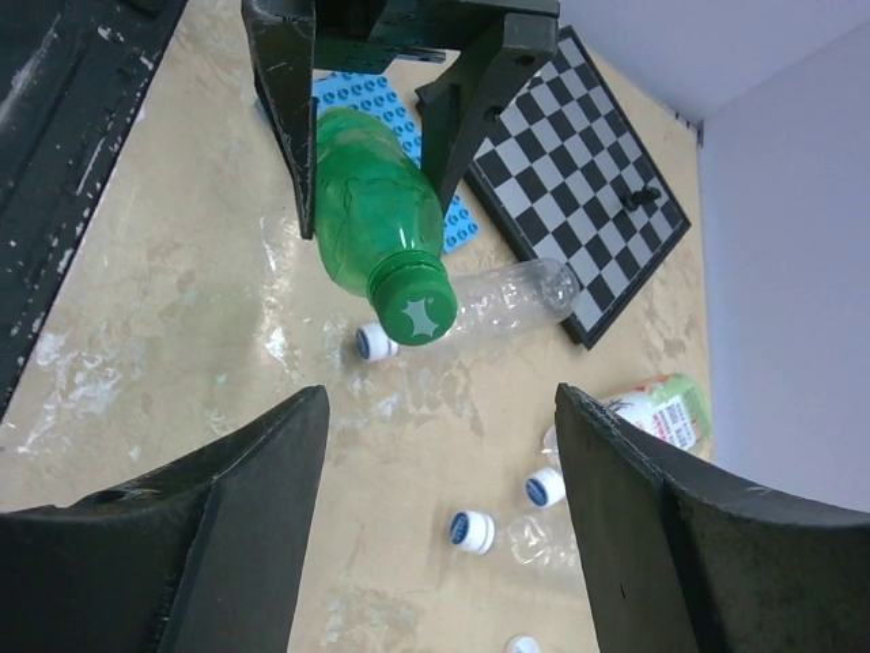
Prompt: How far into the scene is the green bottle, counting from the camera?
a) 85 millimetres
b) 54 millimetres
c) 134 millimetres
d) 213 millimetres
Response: d

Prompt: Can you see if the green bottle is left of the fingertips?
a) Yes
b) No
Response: a

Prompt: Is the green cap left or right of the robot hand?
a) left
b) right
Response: a

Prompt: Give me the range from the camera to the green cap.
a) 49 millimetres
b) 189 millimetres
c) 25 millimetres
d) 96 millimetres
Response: b

